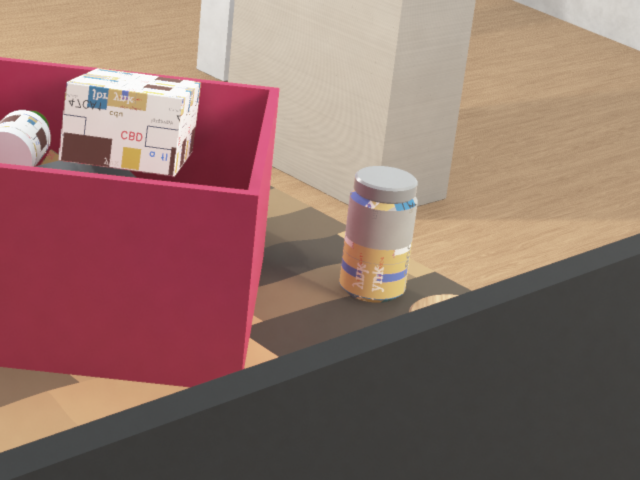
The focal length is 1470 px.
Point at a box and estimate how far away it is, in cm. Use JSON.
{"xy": [129, 121], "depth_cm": 116.5}
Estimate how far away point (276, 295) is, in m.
1.335
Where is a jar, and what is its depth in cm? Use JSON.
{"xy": [379, 234], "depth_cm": 130.8}
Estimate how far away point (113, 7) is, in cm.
450.1
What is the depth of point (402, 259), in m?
1.329
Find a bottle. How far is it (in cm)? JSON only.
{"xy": [23, 138], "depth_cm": 120.3}
